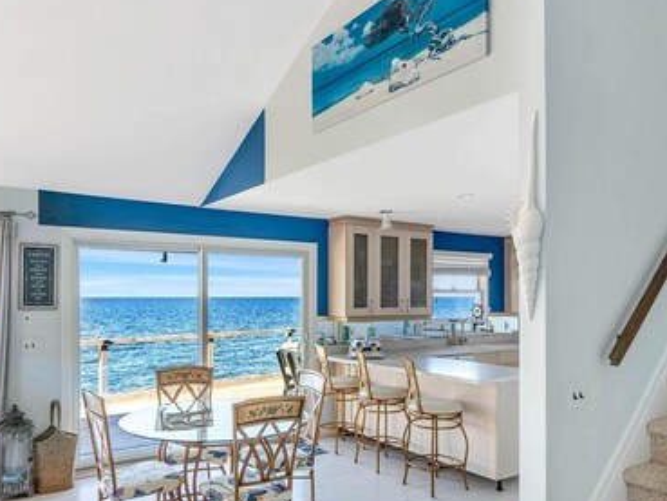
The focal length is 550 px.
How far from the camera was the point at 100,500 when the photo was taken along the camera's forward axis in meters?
3.17

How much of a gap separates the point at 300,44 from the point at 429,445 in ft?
11.3

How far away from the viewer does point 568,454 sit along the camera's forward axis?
87.3 inches

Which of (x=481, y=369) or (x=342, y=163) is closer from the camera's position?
(x=342, y=163)

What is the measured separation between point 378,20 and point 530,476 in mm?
2390

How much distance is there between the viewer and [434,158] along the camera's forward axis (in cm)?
335

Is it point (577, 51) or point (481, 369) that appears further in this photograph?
point (481, 369)

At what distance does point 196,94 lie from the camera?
379cm

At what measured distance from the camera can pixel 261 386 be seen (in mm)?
6039

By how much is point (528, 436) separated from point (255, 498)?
62.2 inches

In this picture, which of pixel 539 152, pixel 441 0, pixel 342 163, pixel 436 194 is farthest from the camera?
pixel 436 194

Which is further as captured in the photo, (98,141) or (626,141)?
(98,141)

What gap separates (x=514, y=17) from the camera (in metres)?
2.44

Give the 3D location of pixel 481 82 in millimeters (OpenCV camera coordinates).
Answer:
(649, -729, 2529)

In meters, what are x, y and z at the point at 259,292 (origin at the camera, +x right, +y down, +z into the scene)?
(-0.81, 0.46, 5.97)

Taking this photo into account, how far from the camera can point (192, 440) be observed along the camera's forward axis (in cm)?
299

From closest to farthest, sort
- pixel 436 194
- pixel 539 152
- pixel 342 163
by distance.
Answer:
pixel 539 152, pixel 342 163, pixel 436 194

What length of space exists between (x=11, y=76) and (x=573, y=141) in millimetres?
3054

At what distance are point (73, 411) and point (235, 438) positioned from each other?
8.04 feet

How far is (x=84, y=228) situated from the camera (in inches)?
191

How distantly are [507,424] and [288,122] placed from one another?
284 centimetres

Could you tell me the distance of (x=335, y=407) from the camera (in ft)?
19.9

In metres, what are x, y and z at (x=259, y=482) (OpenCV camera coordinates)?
(-0.43, 1.35, 3.09)
